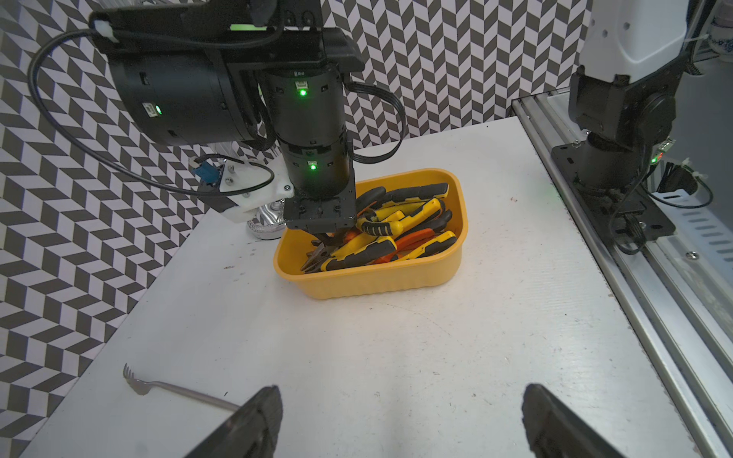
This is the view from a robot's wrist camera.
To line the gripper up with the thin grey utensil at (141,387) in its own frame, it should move 32.3 cm left and 21.4 cm down.
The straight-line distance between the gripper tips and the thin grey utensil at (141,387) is 41.8 cm.
